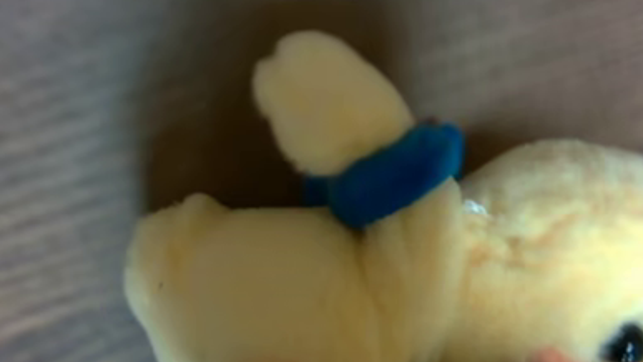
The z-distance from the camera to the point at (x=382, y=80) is 11 cm.
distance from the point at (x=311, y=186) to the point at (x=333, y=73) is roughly 2 cm
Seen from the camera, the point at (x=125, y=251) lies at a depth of 13 cm.
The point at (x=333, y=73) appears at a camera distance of 11 cm.
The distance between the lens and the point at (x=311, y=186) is 11 cm.
